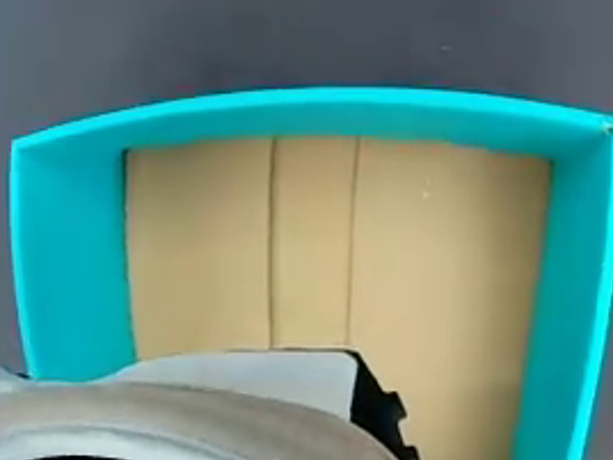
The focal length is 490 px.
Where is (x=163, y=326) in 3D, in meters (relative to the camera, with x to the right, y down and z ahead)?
(-0.132, 0.078, 0.422)

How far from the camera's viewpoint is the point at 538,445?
279 millimetres

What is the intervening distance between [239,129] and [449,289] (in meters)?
0.197

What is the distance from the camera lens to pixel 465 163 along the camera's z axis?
13.59 inches

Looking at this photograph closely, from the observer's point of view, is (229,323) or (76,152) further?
(229,323)

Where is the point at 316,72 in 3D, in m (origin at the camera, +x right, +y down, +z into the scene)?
(0.002, -0.127, 0.376)

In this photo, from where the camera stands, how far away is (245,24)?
0.390m

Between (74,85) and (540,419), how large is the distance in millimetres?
516

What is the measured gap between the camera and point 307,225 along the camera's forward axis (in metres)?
0.381

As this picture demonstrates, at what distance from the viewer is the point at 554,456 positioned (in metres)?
0.238

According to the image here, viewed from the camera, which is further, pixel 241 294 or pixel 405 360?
pixel 241 294

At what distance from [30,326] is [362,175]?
0.267 metres

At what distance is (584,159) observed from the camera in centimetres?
24.6

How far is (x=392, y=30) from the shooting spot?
35.9 cm

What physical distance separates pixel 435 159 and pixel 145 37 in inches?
11.46

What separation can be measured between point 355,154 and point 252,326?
0.528 feet

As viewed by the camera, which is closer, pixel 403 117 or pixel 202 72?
pixel 403 117

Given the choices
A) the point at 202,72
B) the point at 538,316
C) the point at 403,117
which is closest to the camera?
the point at 403,117

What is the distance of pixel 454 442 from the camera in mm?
362

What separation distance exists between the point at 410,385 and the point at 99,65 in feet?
1.381

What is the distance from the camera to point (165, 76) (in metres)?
0.412

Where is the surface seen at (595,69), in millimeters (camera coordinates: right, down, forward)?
(209, -141, 319)

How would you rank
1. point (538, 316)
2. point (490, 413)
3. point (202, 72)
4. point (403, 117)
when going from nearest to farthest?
point (403, 117), point (538, 316), point (490, 413), point (202, 72)
